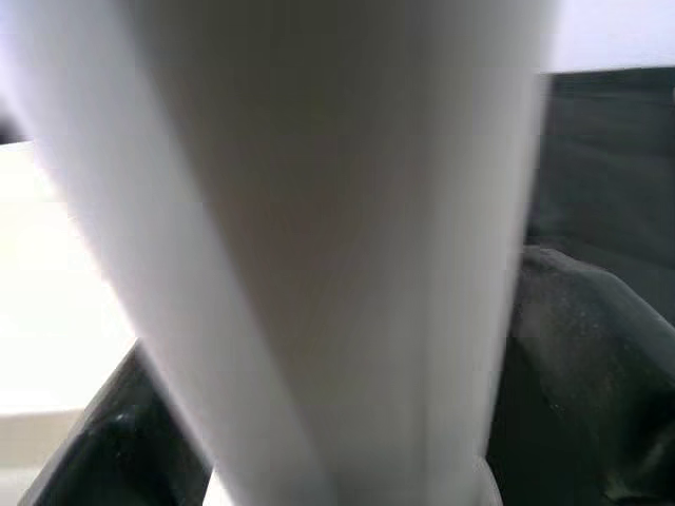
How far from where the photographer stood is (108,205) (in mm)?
52

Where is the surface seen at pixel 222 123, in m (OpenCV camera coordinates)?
(-0.011, -0.011, 0.039)

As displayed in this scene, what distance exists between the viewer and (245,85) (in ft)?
0.123

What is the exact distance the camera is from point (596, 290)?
63 mm

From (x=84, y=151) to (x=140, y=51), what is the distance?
19 millimetres

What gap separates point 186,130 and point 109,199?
1.8cm

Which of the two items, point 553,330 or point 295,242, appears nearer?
point 295,242

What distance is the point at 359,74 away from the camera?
3.8cm

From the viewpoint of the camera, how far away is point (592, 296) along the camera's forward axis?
63mm

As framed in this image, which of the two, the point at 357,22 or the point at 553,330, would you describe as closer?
the point at 357,22

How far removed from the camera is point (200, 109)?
3.9cm

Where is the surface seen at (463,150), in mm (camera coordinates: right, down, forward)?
(19, -15, 65)

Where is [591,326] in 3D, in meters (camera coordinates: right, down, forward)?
(0.037, 0.012, 0.062)

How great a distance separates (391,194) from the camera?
0.043m

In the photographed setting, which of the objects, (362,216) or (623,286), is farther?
(623,286)

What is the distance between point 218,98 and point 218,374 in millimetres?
36

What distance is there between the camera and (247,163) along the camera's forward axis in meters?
0.040

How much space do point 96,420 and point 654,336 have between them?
73 mm

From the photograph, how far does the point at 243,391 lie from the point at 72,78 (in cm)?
4.7

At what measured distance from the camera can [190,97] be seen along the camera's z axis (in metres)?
0.039

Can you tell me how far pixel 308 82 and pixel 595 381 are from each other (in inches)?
2.28
